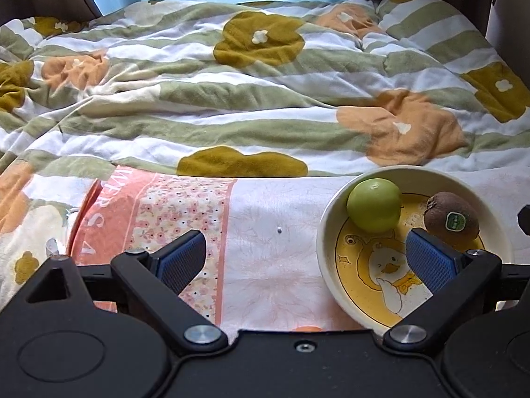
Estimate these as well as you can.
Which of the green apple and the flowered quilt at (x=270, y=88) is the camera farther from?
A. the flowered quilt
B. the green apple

A

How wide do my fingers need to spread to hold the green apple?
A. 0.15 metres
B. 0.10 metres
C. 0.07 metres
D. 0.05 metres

D

